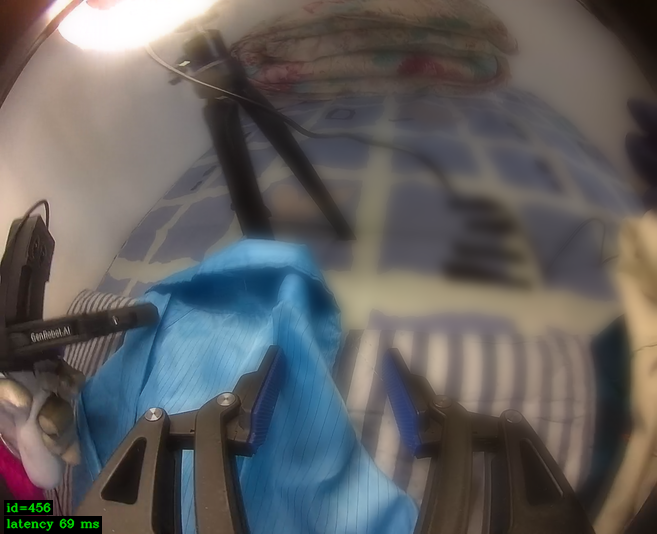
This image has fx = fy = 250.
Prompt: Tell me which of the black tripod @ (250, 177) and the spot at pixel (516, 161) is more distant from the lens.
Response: The spot at pixel (516, 161)

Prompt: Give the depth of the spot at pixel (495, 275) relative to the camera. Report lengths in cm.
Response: 17.6 cm

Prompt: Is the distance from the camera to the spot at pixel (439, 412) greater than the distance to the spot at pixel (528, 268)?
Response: Nope

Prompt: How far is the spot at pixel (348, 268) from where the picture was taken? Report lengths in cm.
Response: 20.8 cm

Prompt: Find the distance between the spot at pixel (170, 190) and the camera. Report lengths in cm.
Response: 43.3 cm

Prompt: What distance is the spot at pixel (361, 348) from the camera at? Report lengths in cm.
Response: 15.5 cm

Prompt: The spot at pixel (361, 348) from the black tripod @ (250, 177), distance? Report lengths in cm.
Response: 12.6 cm

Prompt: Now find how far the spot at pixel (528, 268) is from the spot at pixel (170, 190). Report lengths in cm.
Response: 59.8 cm

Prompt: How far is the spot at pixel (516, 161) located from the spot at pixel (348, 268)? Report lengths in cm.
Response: 32.0 cm

